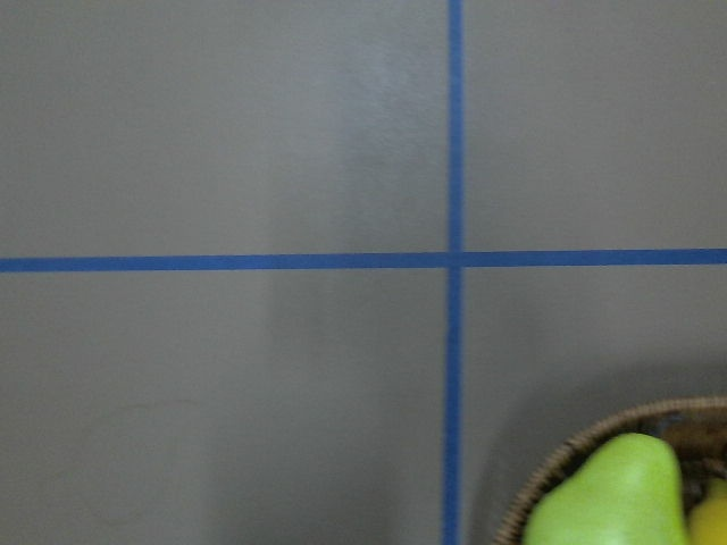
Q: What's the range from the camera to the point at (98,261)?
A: That's 13.9 inches.
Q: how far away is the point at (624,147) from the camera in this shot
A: It's about 13.8 inches away.
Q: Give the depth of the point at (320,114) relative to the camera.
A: Approximately 14.5 inches.
